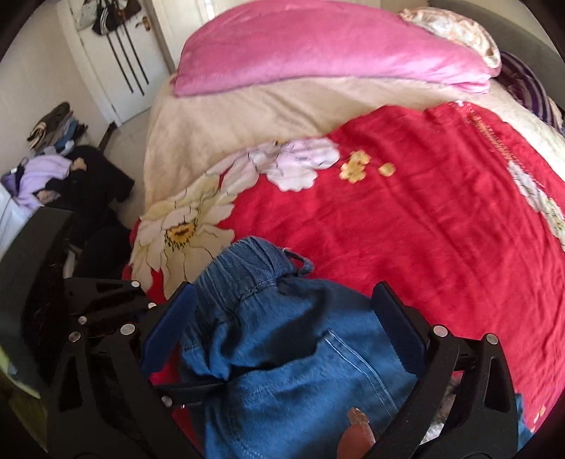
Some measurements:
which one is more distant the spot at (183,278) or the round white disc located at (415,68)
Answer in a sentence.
The camera can't see the round white disc from here.

Say the depth of the spot at (238,224). Tell me briefly.
The spot at (238,224) sits about 18.7 centimetres away.

Locate a red blanket and estimate the distance from the camera (cm).
(423,225), 16.8 centimetres

Is the spot at (129,369) nearer to the camera than the pink pillow located at (317,45), or the other way round? Tell me briefly.
Pretty sure it's the spot at (129,369).

